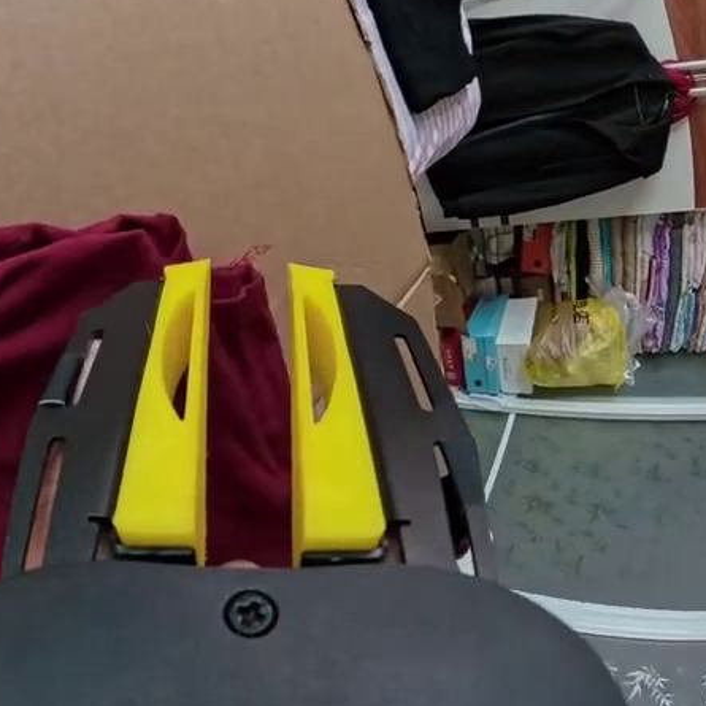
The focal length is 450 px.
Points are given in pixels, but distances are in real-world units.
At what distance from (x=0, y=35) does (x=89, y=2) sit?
0.083 m

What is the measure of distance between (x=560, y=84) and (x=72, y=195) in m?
2.273

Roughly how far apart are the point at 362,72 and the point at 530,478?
2291 mm

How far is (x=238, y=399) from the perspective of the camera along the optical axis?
324 millimetres

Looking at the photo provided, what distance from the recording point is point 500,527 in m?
2.135

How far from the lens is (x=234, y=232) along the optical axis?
364 mm

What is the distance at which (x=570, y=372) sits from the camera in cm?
248.8

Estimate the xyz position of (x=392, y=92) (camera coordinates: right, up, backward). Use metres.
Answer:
(0.088, 0.443, -0.695)

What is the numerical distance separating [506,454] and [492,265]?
124.7cm

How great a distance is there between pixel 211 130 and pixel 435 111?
70.4 centimetres

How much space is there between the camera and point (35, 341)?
0.181 meters

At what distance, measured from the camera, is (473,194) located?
2172 millimetres

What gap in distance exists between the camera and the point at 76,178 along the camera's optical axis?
237 millimetres

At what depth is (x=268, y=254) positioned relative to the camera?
40.1 cm

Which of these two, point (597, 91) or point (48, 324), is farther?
point (597, 91)

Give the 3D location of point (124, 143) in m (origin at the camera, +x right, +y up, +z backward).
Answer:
(-0.161, 0.149, -0.264)

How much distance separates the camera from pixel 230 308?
0.307 metres

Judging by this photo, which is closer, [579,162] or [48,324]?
[48,324]

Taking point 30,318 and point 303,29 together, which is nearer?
point 30,318

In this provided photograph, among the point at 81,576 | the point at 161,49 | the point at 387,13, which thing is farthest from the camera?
the point at 387,13

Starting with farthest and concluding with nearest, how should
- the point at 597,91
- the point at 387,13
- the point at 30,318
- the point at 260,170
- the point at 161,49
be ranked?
the point at 597,91, the point at 387,13, the point at 260,170, the point at 161,49, the point at 30,318

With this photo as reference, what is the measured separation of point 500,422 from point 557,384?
0.409m

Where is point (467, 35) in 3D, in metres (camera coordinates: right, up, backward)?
(0.413, 0.949, -1.158)
